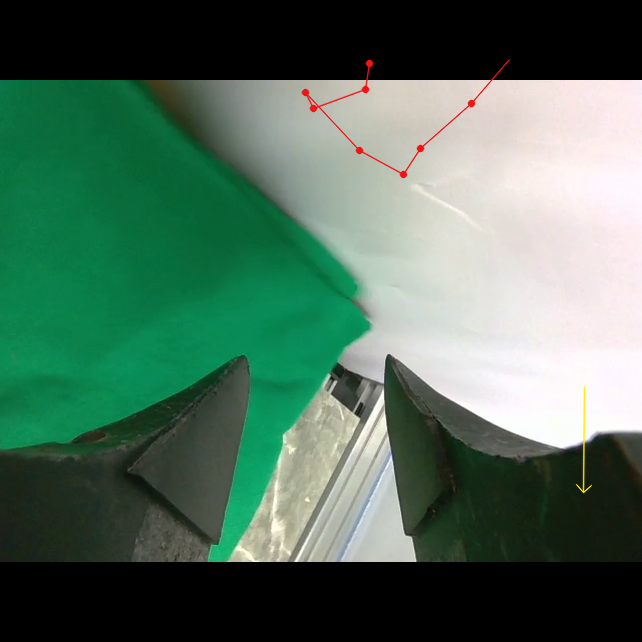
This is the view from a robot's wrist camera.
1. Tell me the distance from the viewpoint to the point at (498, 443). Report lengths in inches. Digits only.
2.8
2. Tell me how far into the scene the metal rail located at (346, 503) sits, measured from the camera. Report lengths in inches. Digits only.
14.6
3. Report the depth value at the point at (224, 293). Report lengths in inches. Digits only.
7.0
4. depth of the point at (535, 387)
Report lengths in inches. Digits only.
8.7
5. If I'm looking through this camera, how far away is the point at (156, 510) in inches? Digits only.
2.9
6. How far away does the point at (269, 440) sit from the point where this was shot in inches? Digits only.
8.8
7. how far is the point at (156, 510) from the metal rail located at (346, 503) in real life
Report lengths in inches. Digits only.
13.1
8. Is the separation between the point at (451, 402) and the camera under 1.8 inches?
No
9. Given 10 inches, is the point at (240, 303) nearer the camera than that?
Yes
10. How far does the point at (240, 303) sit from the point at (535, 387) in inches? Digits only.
6.6
